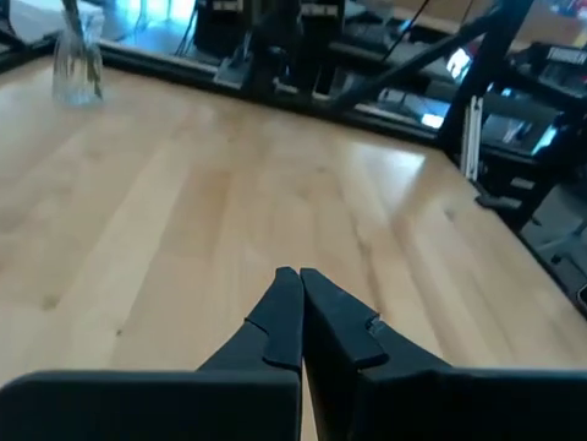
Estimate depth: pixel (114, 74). ~643 mm.
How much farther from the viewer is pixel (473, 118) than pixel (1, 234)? ~437 mm.
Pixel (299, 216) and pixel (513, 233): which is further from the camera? Pixel (513, 233).
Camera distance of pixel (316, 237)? ~401 mm.
